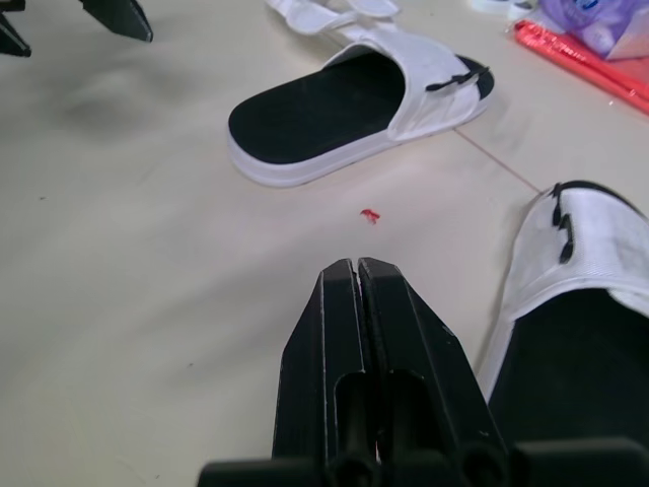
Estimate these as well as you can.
**Question:** Between the surface at <372, 117> and the surface at <226, 177>, what's the distance?
(a) 11.4 cm
(b) 16.4 cm
**Answer:** a

**Question:** what is distance of the surface at <372, 117> to the camera
(a) 28.8 cm
(b) 14.0 cm
**Answer:** a

**Question:** From where this photo was taken, how far away is the surface at <528, 53>?
(a) 44.8 cm
(b) 90.5 cm
**Answer:** a

**Question:** Is the surface at <591, 52> at less than 70 cm from the camera?
(a) Yes
(b) No
**Answer:** a

**Question:** I want to know how far the surface at <528, 53> is from the surface at <586, 273>.
(a) 65.6 cm
(b) 36.2 cm
**Answer:** b

